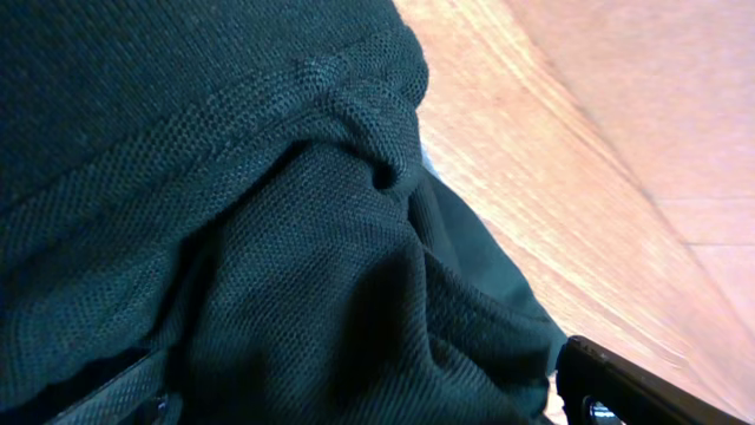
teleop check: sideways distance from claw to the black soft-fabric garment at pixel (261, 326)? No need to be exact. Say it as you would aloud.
Left twenty-five millimetres
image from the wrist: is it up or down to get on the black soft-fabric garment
Up
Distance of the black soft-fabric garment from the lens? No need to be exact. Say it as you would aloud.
Eighty-four millimetres
